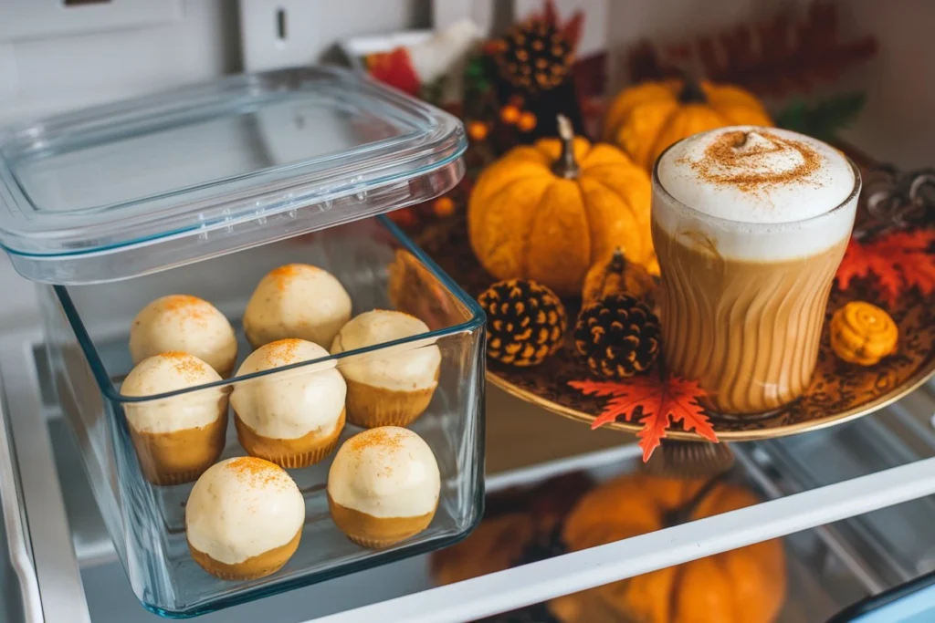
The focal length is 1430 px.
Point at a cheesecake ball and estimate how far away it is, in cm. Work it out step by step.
Position in the image: (175, 418)
Edge pixels: (169, 351), (181, 482)
Size in pixels = √((181 − 169)² + (482 − 351)²) = 132 px
True size ≈ 5.0 cm
Distance from the camera = focal length × true size / size in pixels = 1430 × 5.0 / 132 = 54.2 cm
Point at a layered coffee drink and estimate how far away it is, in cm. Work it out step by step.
Position in the image: (750, 261)
Edge pixels: (736, 412), (761, 129)
Size in pixels = √((761 − 736)² + (412 − 129)²) = 284 px
True size ≈ 11.4 cm
Distance from the camera = focal length × true size / size in pixels = 1430 × 11.4 / 284 = 57.4 cm
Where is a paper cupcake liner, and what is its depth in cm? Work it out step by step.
Position in the image: (288, 446)
Edge pixels: (240, 442), (336, 448)
Size in pixels = √((336 − 240)² + (448 − 442)²) = 96 px
True size ≈ 3.7 cm
Distance from the camera = focal length × true size / size in pixels = 1430 × 3.7 / 96 = 55.1 cm
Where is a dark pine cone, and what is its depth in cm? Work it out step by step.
Position in the image: (618, 337)
Edge pixels: (578, 320), (658, 352)
Size in pixels = √((658 − 578)² + (352 − 320)²) = 86 px
True size ≈ 3.7 cm
Distance from the camera = focal length × true size / size in pixels = 1430 × 3.7 / 86 = 61.5 cm
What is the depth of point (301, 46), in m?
0.733
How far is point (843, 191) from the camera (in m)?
0.558
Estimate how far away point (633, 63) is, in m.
0.826
